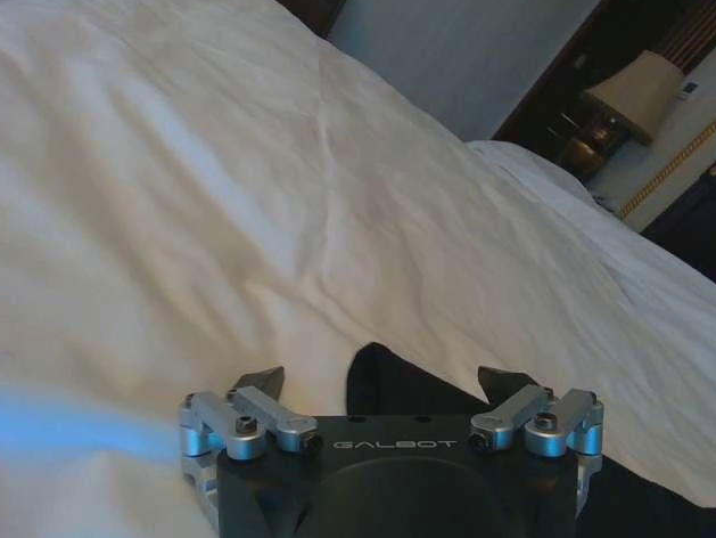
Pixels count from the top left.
**which one is more distant the spot at pixel [18, 349] or the spot at pixel [425, 146]**
The spot at pixel [425, 146]

**How far apart are the spot at pixel [567, 252] and the spot at pixel [425, 146] in real space, point to point? In m, please.**
0.332 m

**Of the spot at pixel [98, 201] and the spot at pixel [525, 323], is the latter farther from the camera? Answer yes or no.**
Yes

